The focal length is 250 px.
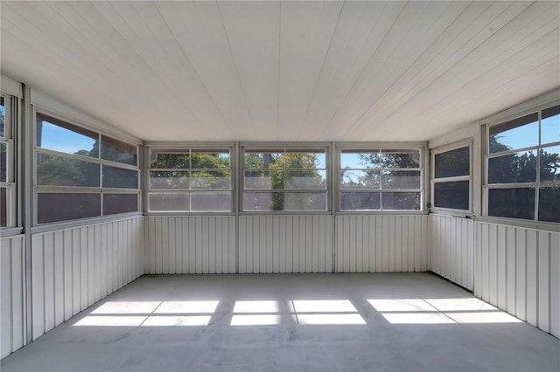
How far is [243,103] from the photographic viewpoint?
2814 mm

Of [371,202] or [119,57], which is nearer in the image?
[119,57]

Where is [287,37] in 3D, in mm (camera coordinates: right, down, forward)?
(48, -966, 1613)

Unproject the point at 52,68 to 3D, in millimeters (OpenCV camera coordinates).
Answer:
(-1880, -974, 2062)

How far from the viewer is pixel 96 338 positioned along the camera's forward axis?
2.56 metres

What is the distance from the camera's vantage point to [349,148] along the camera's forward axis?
4953 mm

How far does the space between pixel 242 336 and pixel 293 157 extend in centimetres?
324

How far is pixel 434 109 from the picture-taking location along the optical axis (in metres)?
3.06

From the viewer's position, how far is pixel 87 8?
1374 millimetres

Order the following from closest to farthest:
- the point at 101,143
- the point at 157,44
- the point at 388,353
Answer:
the point at 157,44 → the point at 388,353 → the point at 101,143

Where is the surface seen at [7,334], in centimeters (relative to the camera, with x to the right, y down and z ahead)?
(-244, 133, 223)

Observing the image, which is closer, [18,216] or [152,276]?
[18,216]

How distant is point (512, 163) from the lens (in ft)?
10.1

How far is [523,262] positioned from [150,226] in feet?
18.1

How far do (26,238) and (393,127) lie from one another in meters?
4.68

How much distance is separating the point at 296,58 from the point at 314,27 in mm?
355

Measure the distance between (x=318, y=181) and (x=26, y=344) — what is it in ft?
14.4

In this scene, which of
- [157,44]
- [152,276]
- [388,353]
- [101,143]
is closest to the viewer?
[157,44]

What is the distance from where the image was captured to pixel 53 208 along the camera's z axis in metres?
2.81

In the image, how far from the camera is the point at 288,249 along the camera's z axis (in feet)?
15.7

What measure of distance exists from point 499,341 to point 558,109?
244 cm

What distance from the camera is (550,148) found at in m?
2.64

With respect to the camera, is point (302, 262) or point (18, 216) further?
point (302, 262)
